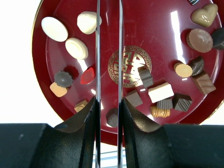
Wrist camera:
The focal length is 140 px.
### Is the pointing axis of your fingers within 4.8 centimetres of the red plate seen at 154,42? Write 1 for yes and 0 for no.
0

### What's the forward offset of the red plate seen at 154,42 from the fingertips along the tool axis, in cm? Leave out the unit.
9.8

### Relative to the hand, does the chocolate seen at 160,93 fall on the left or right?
right

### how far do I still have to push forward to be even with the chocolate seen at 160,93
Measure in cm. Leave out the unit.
4.7

